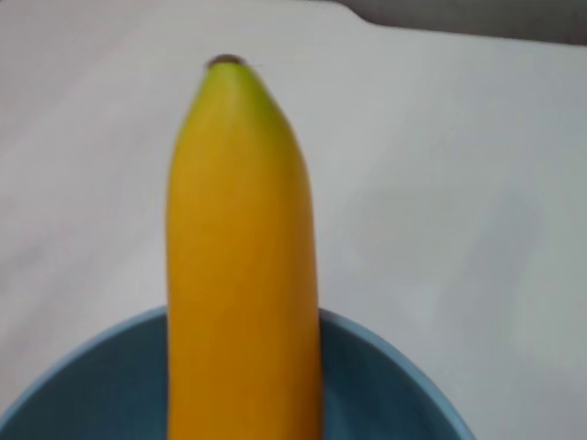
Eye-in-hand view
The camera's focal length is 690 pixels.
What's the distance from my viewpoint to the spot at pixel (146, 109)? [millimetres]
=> Approx. 512 mm
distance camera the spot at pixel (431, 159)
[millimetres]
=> Approx. 397 mm
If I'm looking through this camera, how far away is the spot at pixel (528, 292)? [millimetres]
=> Approx. 322 mm
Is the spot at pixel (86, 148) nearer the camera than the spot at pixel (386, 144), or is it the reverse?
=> The spot at pixel (386, 144)
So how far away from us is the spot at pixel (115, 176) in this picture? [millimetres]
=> Approx. 467 mm
